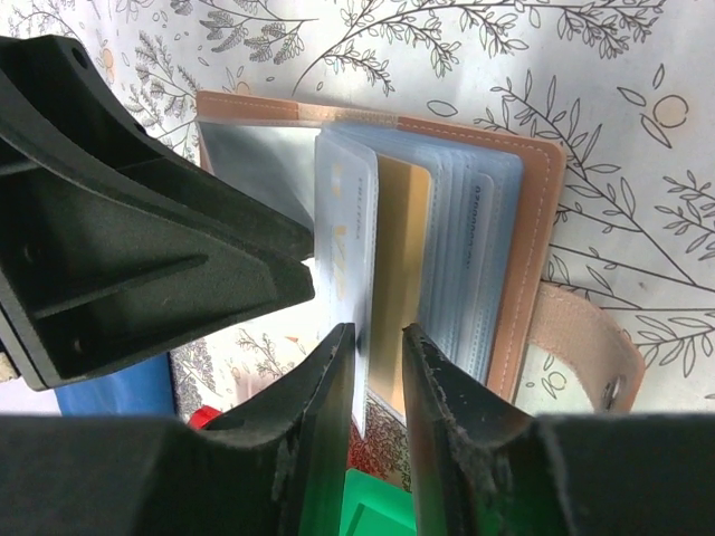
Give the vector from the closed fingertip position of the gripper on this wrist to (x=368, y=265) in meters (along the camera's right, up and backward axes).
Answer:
(-0.003, 0.021, 0.001)

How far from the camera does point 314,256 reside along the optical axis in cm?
18.3

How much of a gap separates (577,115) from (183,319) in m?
0.13

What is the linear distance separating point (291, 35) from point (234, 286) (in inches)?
4.01

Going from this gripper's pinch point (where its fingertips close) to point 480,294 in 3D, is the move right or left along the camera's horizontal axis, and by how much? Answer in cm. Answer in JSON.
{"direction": "right", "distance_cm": 3.2}

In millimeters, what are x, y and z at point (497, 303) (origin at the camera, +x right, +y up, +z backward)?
(44, -11, -148)

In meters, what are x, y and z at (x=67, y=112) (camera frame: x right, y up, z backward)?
(-0.104, 0.056, -0.177)

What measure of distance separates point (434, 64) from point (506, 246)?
61mm

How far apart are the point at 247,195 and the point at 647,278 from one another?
0.15 metres

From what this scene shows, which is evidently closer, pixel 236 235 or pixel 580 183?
pixel 580 183

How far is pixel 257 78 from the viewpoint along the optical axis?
0.21 meters

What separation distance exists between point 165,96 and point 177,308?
158 millimetres

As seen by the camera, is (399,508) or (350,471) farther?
(350,471)

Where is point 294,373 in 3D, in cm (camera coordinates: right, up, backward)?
(-1.3, -2.2, -10.2)

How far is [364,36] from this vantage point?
0.16 m

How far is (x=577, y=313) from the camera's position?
13.6cm

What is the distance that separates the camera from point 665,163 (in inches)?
4.46

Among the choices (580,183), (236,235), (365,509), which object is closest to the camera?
(580,183)

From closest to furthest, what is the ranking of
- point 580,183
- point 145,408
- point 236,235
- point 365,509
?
1. point 580,183
2. point 236,235
3. point 365,509
4. point 145,408

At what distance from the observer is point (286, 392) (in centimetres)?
9.1

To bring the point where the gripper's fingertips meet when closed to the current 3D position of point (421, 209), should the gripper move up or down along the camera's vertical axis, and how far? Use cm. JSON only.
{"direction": "up", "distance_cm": 3.7}

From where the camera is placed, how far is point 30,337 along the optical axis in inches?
5.38

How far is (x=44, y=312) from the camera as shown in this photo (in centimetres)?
13.7

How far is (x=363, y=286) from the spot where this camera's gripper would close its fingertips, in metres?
0.02

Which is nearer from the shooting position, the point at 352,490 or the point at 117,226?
the point at 117,226

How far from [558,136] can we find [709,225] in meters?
0.04

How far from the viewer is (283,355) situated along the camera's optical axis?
0.26 metres
